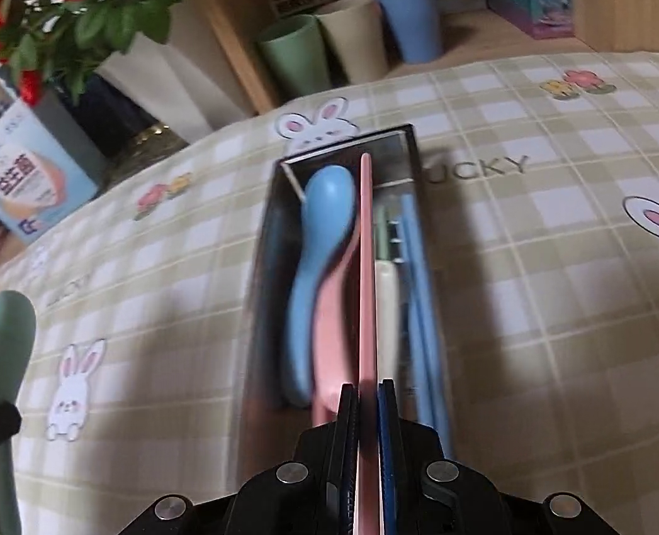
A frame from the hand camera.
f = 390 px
the spot at pixel (x=116, y=299) z-depth - 313 mm
larger camera distance the spot at pixel (x=345, y=209) or the spot at pixel (x=617, y=48) - the spot at pixel (x=617, y=48)
farther from lens, the spot at pixel (x=625, y=46) or the spot at pixel (x=550, y=218) - the spot at pixel (x=625, y=46)
camera range to the spot at pixel (x=541, y=203) - 213 mm
depth to the spot at pixel (x=464, y=312) - 188 mm
the spot at pixel (x=617, y=48) to the spot at pixel (x=464, y=312) dist - 409 mm
